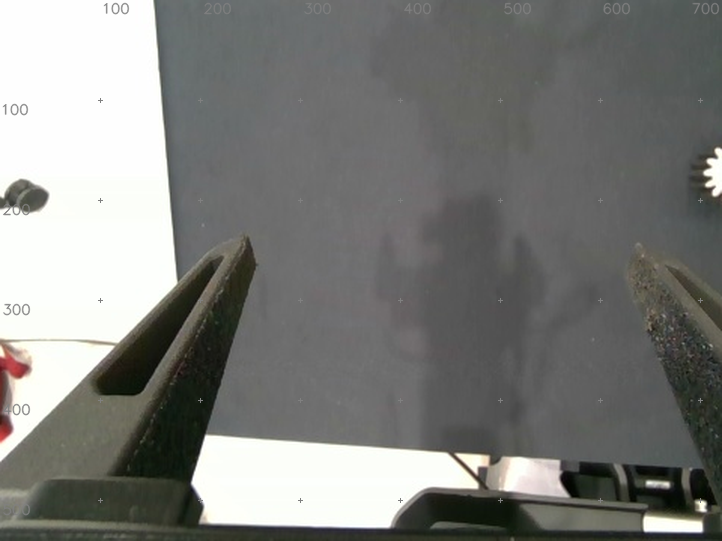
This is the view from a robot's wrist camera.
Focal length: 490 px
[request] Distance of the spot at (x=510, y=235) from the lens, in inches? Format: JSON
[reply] {"value_in": 14.9}
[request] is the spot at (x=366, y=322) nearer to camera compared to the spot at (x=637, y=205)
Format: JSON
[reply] {"value": false}
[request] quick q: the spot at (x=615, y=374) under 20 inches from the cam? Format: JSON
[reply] {"value": true}
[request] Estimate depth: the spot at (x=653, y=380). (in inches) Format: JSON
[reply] {"value_in": 14.6}
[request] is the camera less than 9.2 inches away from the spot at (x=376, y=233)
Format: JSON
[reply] {"value": false}
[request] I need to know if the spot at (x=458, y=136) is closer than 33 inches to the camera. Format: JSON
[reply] {"value": true}
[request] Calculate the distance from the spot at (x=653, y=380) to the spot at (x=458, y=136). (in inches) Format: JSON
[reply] {"value_in": 9.8}
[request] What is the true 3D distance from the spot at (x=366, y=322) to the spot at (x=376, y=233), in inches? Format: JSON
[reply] {"value_in": 3.0}
